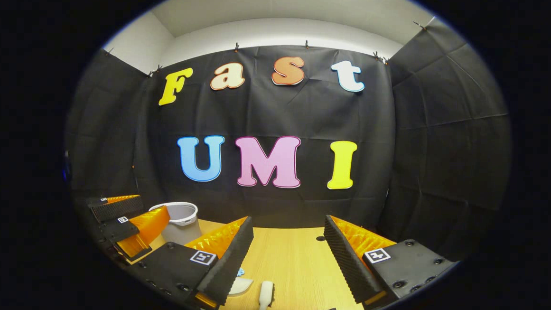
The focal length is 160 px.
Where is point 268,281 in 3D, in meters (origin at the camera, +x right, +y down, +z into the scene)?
(-0.025, 0.465, 0.348)

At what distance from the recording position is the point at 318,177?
2.397 feet

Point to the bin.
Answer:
[178,216]

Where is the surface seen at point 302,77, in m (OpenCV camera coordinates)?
(0.137, -0.457, 0.713)

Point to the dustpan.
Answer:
(240,285)

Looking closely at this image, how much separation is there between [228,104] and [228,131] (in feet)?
0.545

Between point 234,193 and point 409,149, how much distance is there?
0.943m

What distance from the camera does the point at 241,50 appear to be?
0.746 m

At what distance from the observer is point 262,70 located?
2.404 ft

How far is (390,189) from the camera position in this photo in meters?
0.667

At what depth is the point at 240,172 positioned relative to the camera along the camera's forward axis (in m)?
0.771

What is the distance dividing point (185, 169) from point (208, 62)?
77.8 centimetres

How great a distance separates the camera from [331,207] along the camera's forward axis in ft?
2.406

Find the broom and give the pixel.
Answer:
(265, 298)

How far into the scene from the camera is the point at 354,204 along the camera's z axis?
71.8 centimetres

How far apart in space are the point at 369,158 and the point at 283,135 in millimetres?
462

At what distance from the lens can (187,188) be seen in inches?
32.00
